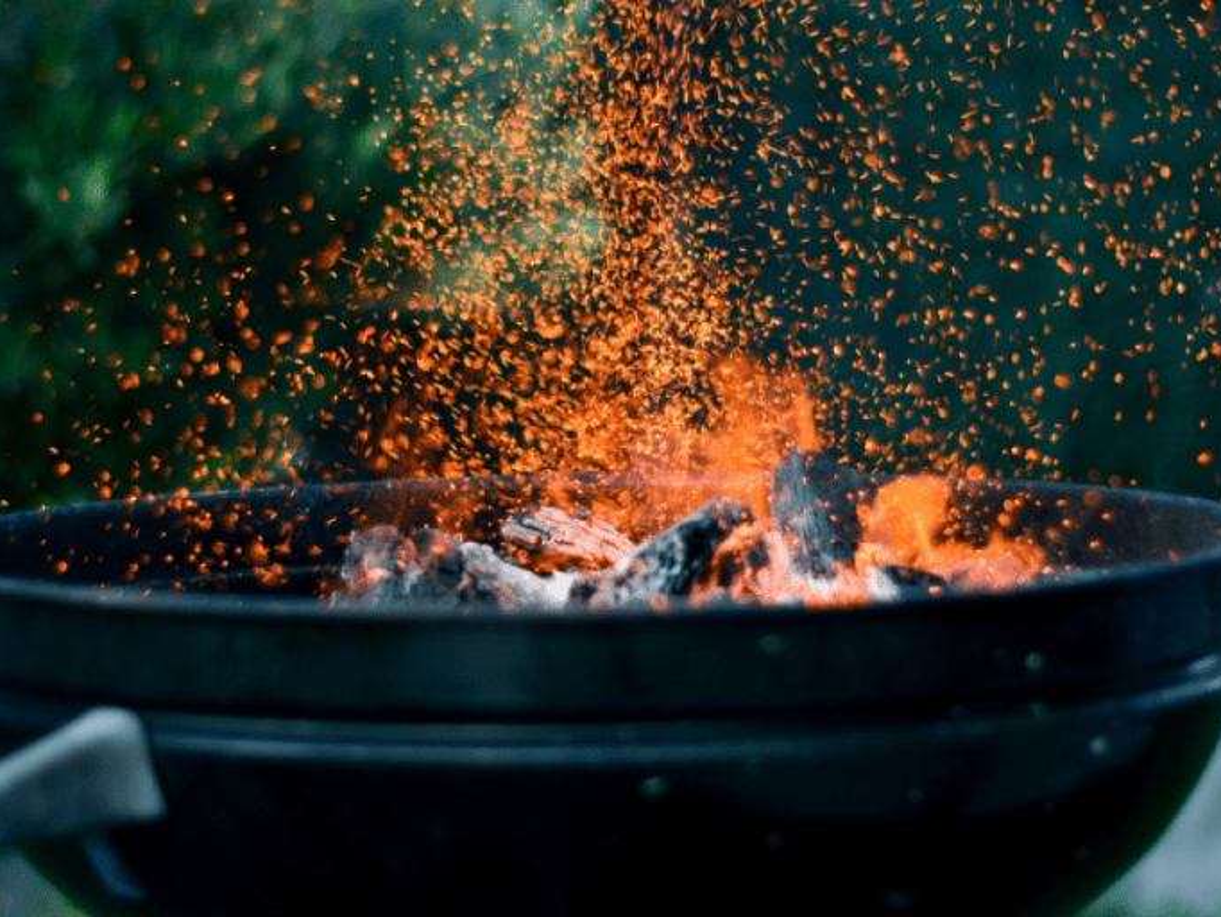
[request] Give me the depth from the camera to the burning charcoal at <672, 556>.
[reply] 29.7 in, roughly.
